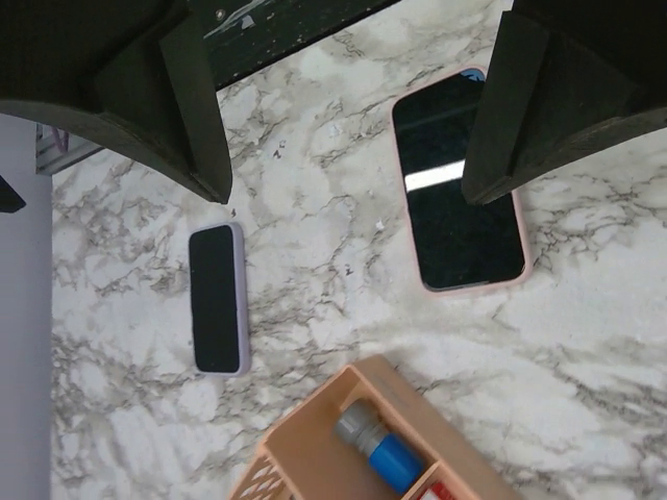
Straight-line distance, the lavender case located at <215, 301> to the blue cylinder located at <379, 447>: 8.5 inches.
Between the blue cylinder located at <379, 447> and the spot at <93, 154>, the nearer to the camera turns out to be the blue cylinder located at <379, 447>.
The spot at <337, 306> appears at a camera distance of 13.5 inches.
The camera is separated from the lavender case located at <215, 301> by 16.3 inches.
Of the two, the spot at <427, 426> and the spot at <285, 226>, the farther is the spot at <285, 226>.
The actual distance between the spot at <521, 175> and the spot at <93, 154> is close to 26.0 inches.
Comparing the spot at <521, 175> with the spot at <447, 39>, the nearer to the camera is the spot at <521, 175>.
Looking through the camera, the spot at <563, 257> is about 9.7 inches away.
